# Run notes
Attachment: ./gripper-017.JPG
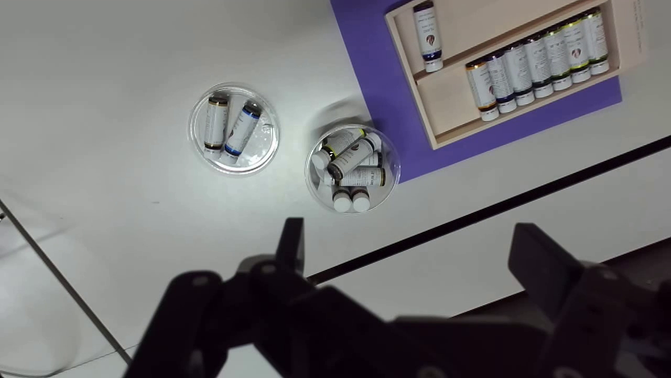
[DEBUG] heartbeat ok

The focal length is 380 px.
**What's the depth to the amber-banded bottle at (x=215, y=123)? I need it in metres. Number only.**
0.490

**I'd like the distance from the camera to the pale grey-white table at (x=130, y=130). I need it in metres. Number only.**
0.516

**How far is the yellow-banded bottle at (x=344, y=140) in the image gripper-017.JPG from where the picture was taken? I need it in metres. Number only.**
0.478

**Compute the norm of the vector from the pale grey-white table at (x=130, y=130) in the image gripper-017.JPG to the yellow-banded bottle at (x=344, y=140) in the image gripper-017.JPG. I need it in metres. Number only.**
0.288

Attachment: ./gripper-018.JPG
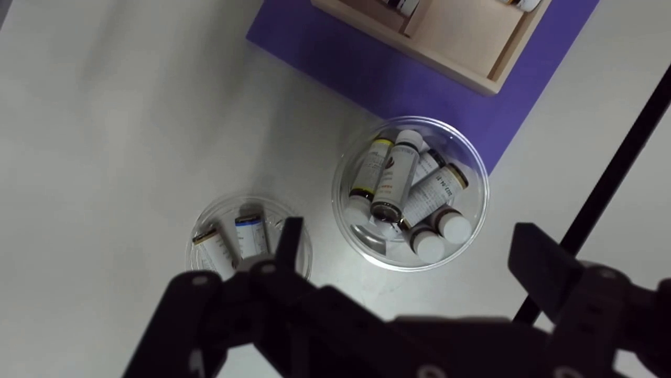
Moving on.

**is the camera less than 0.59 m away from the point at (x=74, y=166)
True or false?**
true

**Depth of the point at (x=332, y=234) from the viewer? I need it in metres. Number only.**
0.371

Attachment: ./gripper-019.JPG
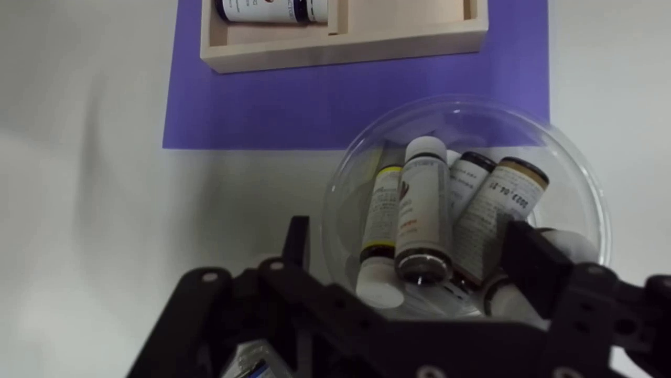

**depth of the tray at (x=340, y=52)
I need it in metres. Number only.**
0.245

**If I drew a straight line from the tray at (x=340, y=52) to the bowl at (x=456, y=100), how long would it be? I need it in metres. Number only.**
0.079

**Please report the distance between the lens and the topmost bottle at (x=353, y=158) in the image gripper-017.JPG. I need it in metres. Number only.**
0.465

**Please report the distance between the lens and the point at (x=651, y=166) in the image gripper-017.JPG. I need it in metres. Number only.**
0.574

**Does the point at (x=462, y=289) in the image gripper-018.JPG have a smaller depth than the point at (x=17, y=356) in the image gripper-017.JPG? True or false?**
true

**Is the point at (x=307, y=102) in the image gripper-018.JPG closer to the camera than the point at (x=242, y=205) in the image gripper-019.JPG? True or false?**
false

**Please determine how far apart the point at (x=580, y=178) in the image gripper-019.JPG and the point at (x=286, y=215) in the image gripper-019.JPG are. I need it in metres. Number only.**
0.180

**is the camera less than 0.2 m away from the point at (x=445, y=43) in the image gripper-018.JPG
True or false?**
false

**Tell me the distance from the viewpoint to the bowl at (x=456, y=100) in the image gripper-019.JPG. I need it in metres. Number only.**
0.243

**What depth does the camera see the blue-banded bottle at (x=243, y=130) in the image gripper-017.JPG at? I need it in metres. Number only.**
0.496

